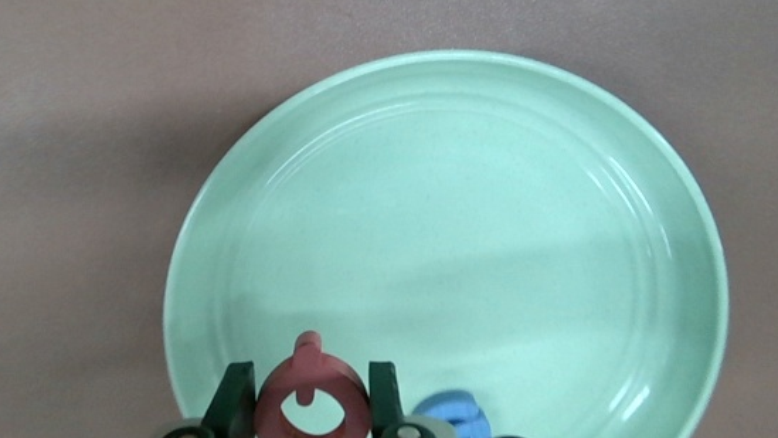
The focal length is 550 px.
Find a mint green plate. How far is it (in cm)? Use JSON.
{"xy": [466, 214], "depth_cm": 20.6}
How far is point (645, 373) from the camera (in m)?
0.209
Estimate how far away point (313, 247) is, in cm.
21.0
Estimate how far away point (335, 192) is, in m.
0.205
